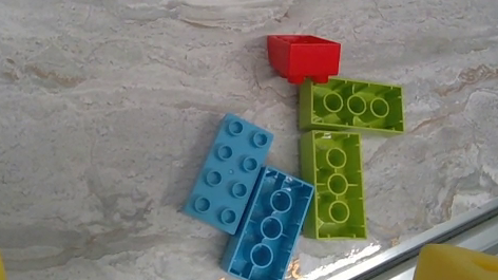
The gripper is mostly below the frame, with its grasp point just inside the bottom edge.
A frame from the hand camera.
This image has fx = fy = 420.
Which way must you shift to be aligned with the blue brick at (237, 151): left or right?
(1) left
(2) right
2
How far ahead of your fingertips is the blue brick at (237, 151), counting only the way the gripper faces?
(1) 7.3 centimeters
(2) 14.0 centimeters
2
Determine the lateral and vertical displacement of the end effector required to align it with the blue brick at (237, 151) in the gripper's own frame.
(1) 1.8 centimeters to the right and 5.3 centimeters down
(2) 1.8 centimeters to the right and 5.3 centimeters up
1
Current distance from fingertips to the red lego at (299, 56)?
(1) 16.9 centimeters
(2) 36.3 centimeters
1
